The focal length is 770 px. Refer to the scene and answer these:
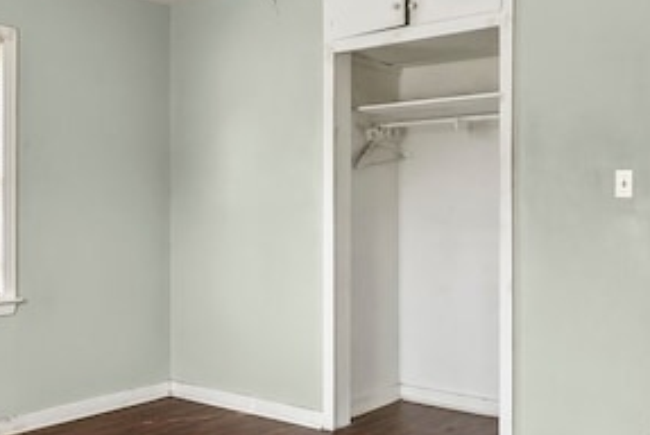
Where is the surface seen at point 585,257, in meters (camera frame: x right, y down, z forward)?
(1.13, 0.17, 3.27)

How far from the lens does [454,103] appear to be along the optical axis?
4.15 meters

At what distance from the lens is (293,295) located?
175 inches

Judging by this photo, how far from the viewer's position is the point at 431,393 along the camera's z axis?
4.78 meters

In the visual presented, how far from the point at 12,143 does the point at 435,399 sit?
2.85m

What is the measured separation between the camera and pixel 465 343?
15.2 feet

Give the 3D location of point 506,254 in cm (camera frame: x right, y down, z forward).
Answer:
(84, 17, 351)

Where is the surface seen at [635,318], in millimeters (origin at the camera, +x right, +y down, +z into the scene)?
(1288, 416, 3139)

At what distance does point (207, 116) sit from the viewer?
4855 mm

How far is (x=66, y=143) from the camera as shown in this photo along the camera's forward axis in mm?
4490

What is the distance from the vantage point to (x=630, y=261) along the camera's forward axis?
3.14 metres

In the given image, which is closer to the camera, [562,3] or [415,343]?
[562,3]

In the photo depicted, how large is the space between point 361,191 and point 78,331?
1830mm

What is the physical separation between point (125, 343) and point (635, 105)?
3.27m

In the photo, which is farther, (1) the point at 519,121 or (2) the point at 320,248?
(2) the point at 320,248

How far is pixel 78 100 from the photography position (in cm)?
454

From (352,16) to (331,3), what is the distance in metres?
0.18

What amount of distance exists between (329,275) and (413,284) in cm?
84

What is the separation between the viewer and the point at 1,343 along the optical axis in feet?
13.8

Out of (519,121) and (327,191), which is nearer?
(519,121)

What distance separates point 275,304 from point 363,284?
540 millimetres
